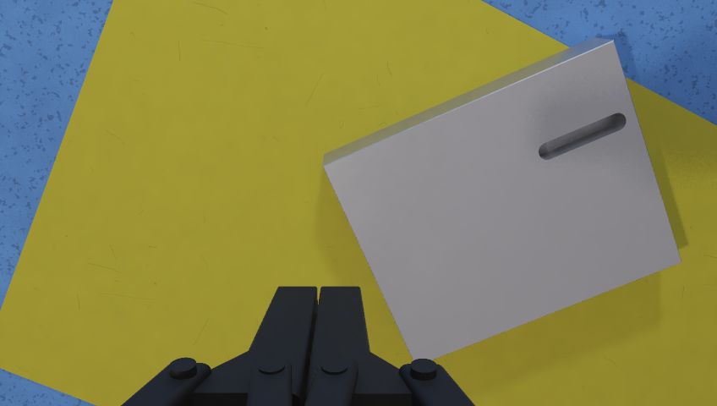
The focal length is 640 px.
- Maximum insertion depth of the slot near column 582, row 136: 1.3 centimeters
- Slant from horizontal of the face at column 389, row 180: 0 degrees
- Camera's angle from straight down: 17 degrees
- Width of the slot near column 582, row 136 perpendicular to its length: 1.0 centimeters
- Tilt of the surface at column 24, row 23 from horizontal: 0 degrees
